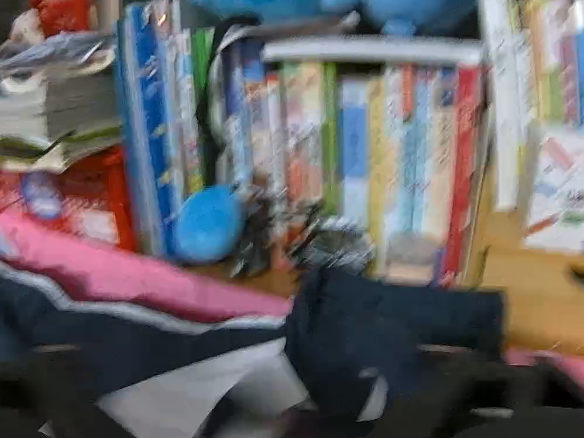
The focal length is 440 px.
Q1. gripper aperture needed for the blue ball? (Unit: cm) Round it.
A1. 7 centimetres

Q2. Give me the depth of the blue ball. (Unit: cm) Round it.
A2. 41 centimetres

